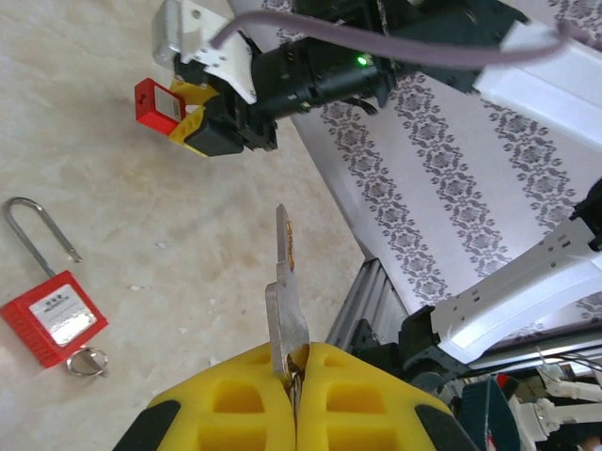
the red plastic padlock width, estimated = 4 centimeters
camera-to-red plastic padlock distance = 33 centimeters
